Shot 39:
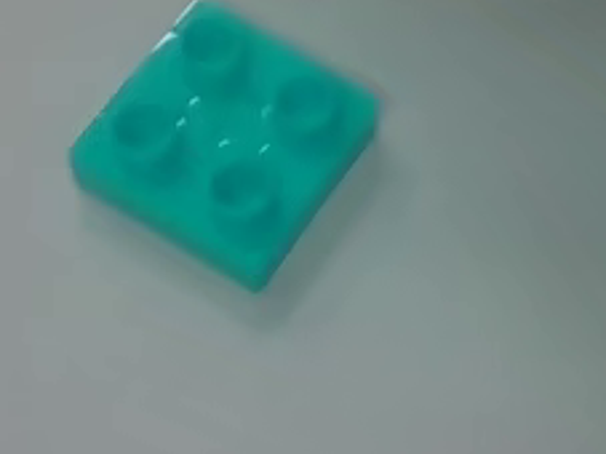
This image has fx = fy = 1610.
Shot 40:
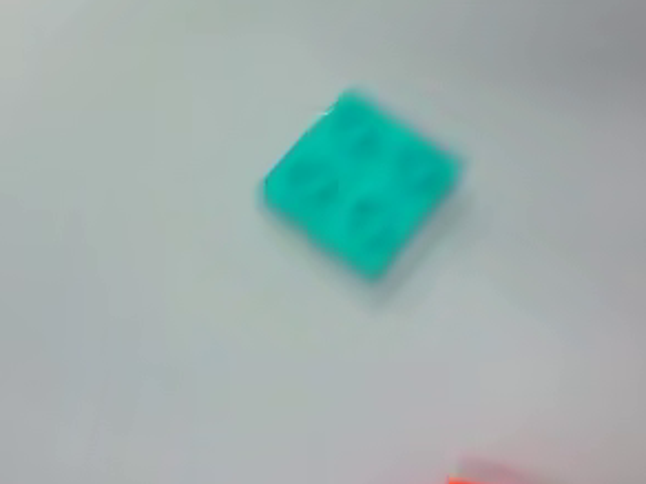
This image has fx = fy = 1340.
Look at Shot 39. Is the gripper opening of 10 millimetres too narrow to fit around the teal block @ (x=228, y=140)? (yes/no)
yes
